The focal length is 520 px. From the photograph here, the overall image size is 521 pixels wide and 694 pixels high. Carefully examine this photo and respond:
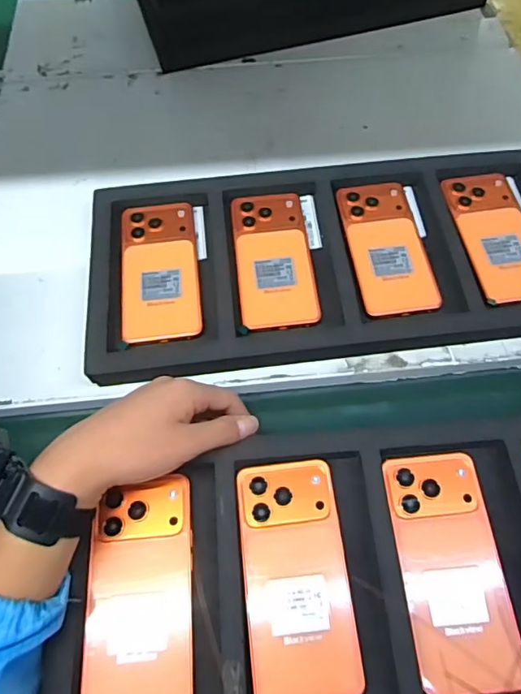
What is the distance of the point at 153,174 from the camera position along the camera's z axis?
61.0cm

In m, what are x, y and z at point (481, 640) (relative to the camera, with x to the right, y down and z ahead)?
(0.156, 0.207, 0.363)

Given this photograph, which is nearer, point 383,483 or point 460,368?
point 383,483

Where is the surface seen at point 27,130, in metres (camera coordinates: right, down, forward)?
(-0.287, -0.268, 0.647)

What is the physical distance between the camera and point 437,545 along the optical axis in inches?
15.34

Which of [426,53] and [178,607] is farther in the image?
[426,53]

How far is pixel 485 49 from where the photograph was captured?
69.4 centimetres

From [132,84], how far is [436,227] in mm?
439

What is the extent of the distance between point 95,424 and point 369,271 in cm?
29.5

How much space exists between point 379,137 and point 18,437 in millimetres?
517

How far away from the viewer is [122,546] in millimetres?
399

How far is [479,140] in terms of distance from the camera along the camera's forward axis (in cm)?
62.6

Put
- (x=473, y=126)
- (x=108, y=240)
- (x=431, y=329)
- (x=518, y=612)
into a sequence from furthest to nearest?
1. (x=473, y=126)
2. (x=108, y=240)
3. (x=431, y=329)
4. (x=518, y=612)

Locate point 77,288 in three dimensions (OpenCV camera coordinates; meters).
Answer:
(-0.189, -0.061, 0.543)

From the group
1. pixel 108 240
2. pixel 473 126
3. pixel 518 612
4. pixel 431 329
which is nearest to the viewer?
pixel 518 612

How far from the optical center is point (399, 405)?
1.595ft

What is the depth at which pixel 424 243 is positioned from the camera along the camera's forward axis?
52.9cm

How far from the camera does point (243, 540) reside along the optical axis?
398mm

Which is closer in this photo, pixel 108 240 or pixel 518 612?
pixel 518 612

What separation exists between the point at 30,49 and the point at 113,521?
668mm

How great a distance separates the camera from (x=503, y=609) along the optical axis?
0.37 meters

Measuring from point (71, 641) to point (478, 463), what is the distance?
1.081 feet

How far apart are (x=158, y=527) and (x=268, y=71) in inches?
22.95
